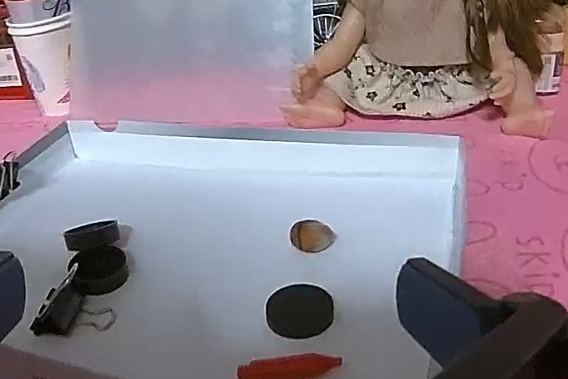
In the frame, the white shallow box at <207, 206> relative to the black disc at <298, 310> is on the left.
The answer for where the white shallow box at <207, 206> is vertically in the image relative to the black disc is up.
